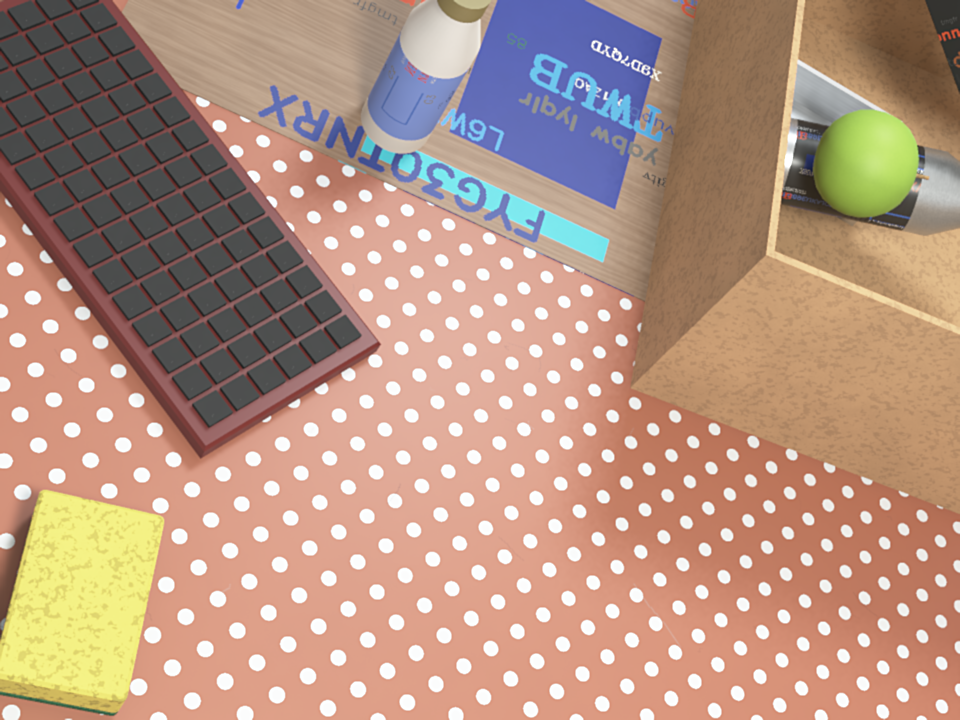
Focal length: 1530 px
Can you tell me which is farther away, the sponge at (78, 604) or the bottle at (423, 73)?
bottle
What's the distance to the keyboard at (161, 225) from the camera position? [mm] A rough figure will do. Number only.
881
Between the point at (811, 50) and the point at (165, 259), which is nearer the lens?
point at (165, 259)
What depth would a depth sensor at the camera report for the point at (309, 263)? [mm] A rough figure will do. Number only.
909
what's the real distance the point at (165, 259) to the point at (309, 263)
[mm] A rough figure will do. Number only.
86
